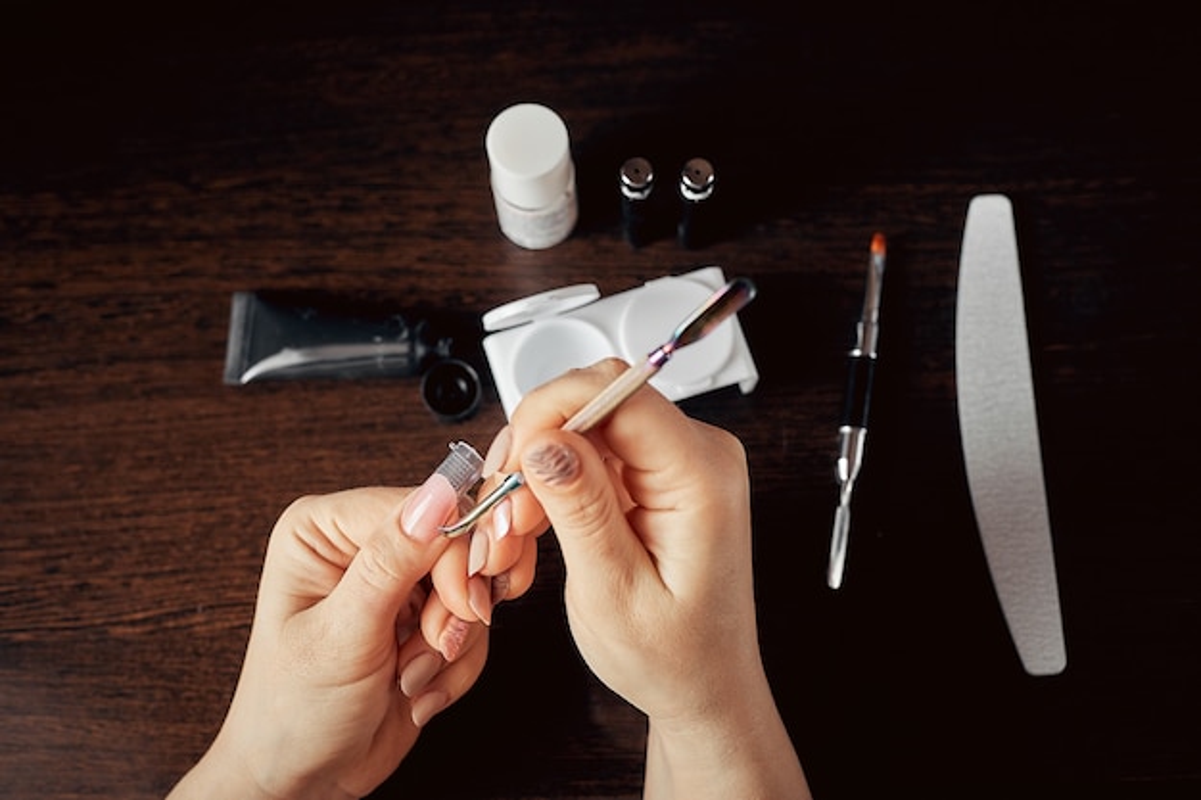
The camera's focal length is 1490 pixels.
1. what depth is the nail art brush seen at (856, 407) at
~0.552 m
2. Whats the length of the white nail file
~0.181 m
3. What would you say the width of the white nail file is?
~0.028 m
